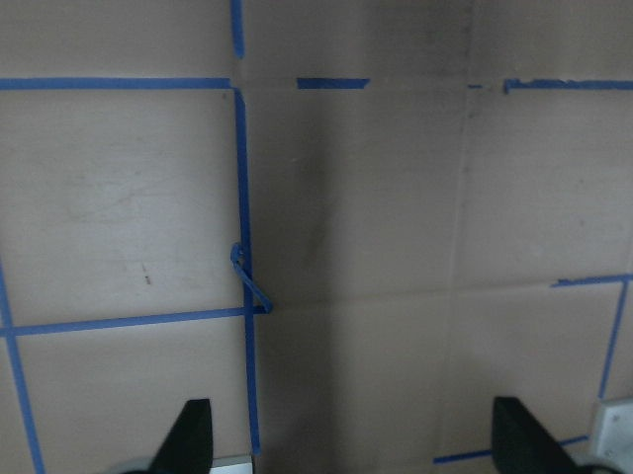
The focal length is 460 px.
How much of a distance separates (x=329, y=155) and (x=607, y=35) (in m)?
0.335

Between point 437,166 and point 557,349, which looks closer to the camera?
point 437,166

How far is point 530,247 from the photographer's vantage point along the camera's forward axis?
55.3 centimetres

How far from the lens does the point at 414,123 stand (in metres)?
0.482

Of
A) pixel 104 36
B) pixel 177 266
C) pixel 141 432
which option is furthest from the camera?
pixel 141 432

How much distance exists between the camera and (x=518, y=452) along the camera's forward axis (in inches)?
4.97

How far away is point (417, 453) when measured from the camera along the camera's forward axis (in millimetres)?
608

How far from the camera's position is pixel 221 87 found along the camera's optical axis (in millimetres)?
435

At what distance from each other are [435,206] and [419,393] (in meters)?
0.243

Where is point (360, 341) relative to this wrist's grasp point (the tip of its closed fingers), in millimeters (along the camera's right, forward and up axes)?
(35, 382, -66)

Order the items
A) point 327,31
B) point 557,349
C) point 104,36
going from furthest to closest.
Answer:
point 557,349 → point 327,31 → point 104,36

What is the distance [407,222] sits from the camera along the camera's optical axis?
0.512 meters

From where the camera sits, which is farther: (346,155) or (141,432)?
(141,432)

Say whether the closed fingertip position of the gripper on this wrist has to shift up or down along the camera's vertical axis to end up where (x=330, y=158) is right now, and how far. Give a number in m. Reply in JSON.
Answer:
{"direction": "up", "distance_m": 0.140}

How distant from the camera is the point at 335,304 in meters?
0.523

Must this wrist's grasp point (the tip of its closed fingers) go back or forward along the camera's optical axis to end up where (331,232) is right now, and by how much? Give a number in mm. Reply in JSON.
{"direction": "forward", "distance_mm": 337}

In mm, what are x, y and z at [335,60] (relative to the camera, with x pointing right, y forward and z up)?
(15, 449, 173)

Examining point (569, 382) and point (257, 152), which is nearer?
point (257, 152)

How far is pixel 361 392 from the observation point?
0.563 meters

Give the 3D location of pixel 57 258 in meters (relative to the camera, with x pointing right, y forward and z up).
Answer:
(-0.258, 0.449, -0.021)

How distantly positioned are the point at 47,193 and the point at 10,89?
95mm

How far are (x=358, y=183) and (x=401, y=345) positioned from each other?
0.209 meters

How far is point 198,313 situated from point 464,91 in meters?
0.370

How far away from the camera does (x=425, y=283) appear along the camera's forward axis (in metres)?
0.538

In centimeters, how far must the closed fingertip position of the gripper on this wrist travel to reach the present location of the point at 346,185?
34.5

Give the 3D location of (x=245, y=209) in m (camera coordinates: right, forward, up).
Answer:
(-0.077, 0.472, 0.028)

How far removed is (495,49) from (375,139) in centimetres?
15.6
